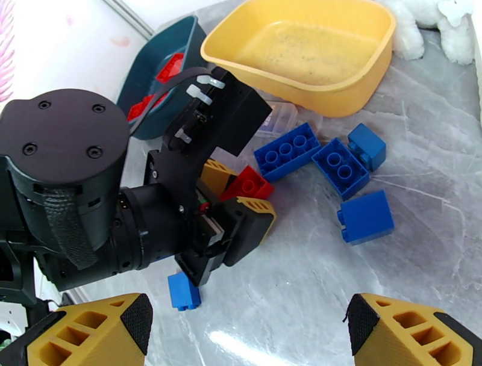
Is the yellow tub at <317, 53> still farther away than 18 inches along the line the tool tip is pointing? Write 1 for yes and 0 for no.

0

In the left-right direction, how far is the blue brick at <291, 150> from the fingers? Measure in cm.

Looks like 4.0 centimeters right.

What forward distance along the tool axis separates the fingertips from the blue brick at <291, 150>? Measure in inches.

Around 6.7 inches forward.

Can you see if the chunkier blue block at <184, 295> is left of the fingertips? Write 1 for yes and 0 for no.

1

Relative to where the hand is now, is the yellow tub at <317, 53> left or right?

I'm going with right.

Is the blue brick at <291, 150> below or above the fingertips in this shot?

The blue brick at <291, 150> appears above the fingertips in the shot.

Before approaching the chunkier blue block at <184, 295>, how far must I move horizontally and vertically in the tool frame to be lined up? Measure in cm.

The gripper should go 7.0 centimeters left and 13.5 centimeters down.

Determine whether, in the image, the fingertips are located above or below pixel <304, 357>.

The fingertips appear above pixel <304, 357> in the image.

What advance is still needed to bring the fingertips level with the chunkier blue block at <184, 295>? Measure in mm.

110 millimeters more.

